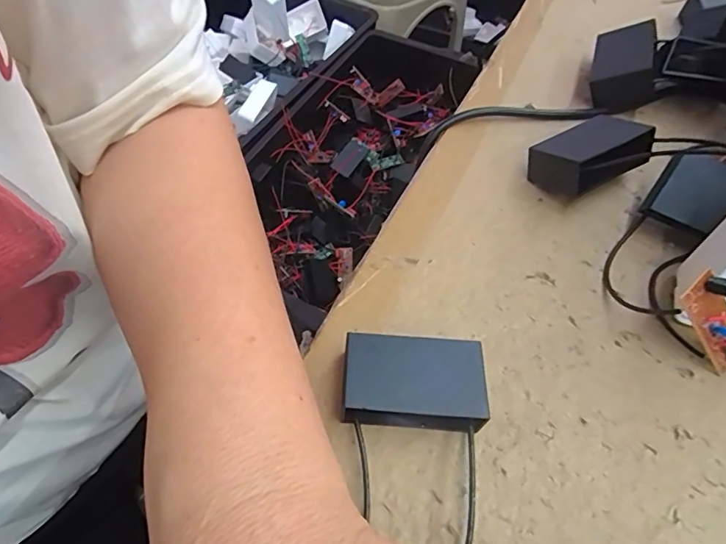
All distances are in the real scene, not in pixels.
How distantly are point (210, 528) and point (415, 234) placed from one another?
153mm

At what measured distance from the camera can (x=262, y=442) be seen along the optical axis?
12.4 centimetres

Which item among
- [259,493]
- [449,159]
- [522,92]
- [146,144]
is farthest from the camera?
[522,92]

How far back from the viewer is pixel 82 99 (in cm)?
18.1

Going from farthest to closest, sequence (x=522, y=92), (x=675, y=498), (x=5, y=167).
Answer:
(x=522, y=92) → (x=675, y=498) → (x=5, y=167)

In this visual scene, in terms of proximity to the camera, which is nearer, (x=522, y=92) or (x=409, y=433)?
(x=409, y=433)

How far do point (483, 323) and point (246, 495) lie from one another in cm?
12.5

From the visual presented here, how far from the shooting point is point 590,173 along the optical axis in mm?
226

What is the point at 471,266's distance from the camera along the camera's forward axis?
222 mm

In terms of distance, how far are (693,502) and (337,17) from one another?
0.810m

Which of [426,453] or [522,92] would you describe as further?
[522,92]

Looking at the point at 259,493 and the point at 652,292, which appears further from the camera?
the point at 652,292

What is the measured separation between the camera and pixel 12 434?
23.8 cm

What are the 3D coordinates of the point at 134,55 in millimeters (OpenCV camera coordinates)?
(-87, -83, 182)

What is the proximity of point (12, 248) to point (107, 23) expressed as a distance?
8.8 cm

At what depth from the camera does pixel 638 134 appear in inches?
9.34

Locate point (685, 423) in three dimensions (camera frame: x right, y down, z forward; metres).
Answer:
(0.115, 0.054, 0.188)

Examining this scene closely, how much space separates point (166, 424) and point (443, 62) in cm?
76.4

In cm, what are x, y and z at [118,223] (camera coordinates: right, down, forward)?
(-9.7, -1.9, 18.6)

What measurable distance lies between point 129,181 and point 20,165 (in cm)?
3.9

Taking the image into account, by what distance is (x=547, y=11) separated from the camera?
1.135 ft

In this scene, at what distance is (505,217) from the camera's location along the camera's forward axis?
240mm

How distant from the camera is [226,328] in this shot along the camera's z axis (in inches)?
5.78
